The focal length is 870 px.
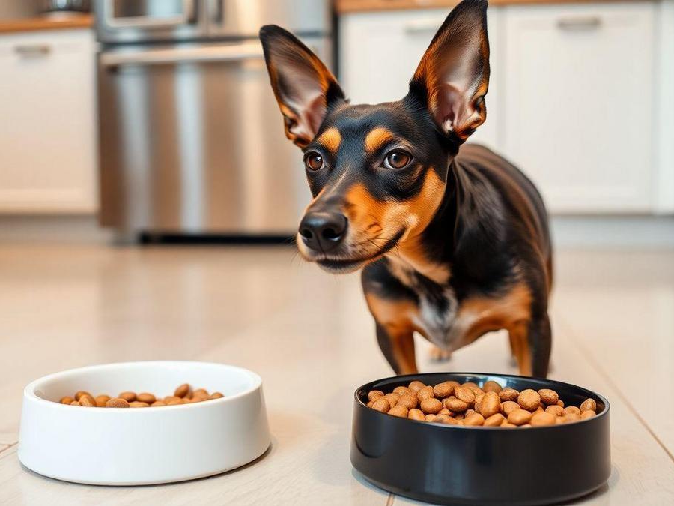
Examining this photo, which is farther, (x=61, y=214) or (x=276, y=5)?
(x=61, y=214)

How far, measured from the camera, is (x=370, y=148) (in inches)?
43.0

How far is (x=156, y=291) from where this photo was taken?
9.42ft

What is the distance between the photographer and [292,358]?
5.93 feet

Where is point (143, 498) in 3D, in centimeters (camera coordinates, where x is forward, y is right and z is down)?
(97, -22, 28)

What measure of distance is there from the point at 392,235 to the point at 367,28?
10.5ft

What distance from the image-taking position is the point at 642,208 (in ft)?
13.4

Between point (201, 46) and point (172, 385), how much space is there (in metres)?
3.29

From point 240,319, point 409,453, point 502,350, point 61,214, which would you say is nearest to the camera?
point 409,453

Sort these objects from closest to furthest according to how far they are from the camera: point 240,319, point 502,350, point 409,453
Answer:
point 409,453 → point 502,350 → point 240,319

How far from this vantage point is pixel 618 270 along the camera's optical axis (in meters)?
3.33

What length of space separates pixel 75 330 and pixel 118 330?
0.37 ft

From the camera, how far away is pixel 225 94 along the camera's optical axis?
4339 mm

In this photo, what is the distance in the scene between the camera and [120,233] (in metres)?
4.76

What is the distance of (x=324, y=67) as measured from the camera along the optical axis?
1228 millimetres

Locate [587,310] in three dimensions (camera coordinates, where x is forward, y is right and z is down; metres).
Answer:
(2.43, 0.69, 0.16)

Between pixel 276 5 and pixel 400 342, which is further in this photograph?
pixel 276 5

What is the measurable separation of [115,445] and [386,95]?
329 centimetres

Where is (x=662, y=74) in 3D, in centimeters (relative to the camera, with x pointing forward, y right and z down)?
(400, 148, -81)

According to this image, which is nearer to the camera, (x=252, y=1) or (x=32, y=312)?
(x=32, y=312)

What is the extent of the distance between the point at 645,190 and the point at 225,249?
204 centimetres

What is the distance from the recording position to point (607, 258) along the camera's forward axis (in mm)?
3774

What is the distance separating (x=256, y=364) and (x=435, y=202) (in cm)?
74
